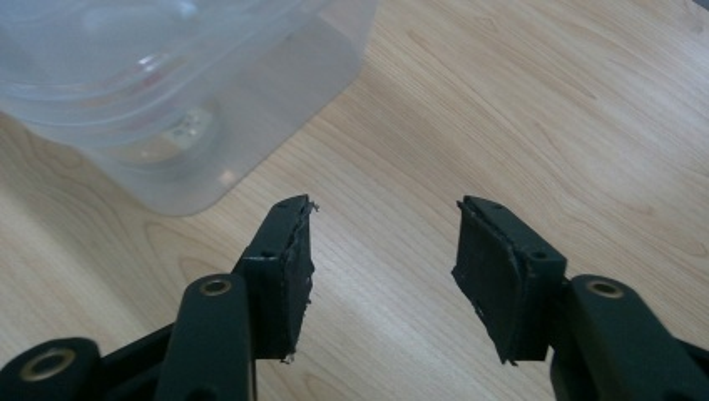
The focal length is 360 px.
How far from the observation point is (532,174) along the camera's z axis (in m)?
0.24

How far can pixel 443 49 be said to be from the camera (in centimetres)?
27.4

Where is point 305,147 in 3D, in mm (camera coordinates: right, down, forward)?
(-30, -33, 227)

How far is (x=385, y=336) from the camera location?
0.19 m

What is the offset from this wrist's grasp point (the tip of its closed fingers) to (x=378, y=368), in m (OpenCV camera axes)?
(0.004, 0.078, 0.075)

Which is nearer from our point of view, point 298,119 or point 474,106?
point 298,119

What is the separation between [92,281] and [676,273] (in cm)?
34.4

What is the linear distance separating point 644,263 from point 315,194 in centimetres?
21.6

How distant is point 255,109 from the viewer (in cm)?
23.2

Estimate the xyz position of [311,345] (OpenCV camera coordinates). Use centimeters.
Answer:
(-2.1, 7.4, 18.6)

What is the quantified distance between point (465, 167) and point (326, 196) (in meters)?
0.09

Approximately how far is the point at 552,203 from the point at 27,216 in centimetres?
30.7

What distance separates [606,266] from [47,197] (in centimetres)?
32.9

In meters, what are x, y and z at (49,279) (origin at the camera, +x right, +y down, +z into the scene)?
(-0.152, 0.039, 0.180)

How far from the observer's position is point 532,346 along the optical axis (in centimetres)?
7.5

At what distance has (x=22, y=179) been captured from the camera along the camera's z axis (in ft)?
0.64

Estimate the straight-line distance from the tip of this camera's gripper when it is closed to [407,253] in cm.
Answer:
10.4

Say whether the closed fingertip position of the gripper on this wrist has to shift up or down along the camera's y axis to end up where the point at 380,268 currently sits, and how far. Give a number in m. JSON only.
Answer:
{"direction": "down", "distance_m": 0.030}

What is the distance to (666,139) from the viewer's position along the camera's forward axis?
10.73 inches

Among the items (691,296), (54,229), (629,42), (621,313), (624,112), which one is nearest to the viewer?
(621,313)

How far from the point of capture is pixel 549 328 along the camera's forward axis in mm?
74

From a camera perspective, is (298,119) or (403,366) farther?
(298,119)

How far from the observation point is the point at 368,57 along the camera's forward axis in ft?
0.86

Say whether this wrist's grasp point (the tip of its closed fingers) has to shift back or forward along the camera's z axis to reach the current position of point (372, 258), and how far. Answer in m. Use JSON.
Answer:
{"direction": "forward", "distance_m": 0.095}

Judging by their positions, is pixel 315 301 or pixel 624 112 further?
pixel 624 112

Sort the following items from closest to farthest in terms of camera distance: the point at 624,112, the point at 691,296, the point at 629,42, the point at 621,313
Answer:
the point at 621,313, the point at 691,296, the point at 624,112, the point at 629,42

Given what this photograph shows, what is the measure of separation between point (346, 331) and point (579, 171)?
0.634 ft
